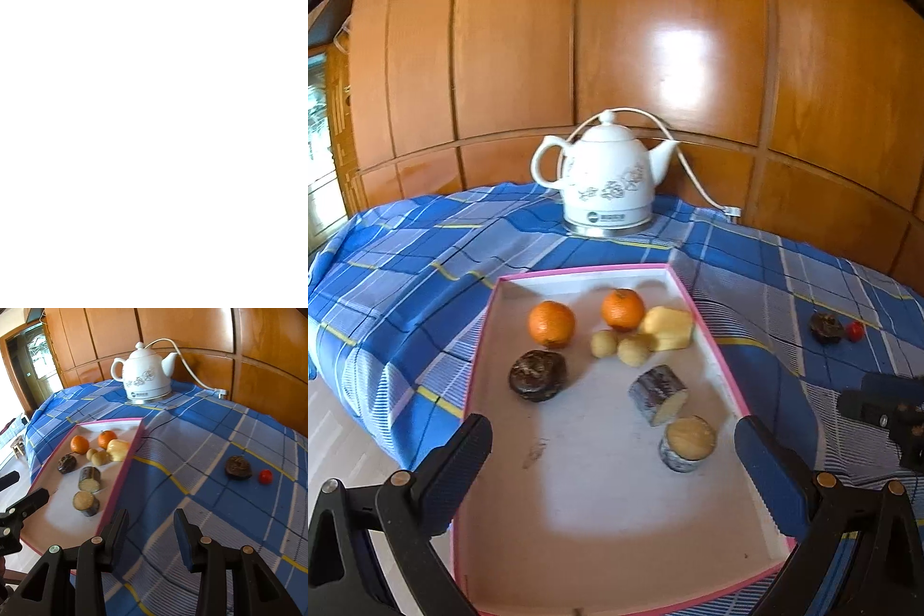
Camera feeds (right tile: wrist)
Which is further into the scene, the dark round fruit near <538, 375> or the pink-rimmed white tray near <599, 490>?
The dark round fruit.

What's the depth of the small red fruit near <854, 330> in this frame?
277 mm.

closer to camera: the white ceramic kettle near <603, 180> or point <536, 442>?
Point <536, 442>.

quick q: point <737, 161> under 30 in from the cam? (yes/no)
Yes.

